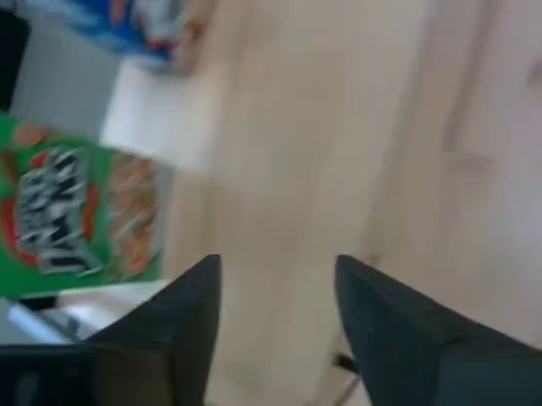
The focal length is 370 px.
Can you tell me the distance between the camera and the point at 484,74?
29.3 cm

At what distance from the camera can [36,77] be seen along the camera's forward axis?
1947 mm

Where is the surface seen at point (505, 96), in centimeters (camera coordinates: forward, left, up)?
(28.5, -17.5, 8.0)

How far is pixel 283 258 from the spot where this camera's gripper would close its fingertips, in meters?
0.08

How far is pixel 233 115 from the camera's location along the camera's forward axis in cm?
21.1

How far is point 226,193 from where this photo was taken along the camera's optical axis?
0.679 feet

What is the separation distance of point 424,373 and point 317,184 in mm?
127

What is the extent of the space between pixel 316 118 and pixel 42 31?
94.54 inches

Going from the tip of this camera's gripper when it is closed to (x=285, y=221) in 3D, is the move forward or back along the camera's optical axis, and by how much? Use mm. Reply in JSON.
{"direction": "forward", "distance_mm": 81}

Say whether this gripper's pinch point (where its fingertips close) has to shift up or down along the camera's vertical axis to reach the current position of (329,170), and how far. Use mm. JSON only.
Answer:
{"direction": "up", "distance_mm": 36}

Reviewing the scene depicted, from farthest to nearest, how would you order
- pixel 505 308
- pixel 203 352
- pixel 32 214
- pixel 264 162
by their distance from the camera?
pixel 505 308 → pixel 264 162 → pixel 32 214 → pixel 203 352

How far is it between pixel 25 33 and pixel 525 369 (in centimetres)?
264.6

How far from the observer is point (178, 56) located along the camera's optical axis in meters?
0.21

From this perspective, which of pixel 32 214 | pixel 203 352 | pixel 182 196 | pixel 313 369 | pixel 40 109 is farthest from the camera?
pixel 40 109

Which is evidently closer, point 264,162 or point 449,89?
point 264,162

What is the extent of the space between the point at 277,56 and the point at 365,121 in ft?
0.21

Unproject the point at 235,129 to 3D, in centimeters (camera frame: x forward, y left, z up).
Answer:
(20.9, 2.1, 4.2)

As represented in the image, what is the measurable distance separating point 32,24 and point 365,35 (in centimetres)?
252.9

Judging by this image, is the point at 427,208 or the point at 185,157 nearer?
the point at 185,157

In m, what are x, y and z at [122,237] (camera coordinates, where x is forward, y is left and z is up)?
(0.198, 0.083, -0.019)

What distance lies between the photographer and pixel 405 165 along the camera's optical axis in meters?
0.31

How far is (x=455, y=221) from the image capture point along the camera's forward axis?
11.40 inches

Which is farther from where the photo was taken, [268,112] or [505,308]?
[505,308]

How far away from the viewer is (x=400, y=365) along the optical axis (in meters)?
0.07

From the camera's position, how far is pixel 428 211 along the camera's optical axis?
29.8cm

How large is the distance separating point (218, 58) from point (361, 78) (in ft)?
0.29

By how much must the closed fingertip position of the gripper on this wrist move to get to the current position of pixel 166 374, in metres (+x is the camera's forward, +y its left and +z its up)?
(-0.054, 0.019, -0.007)
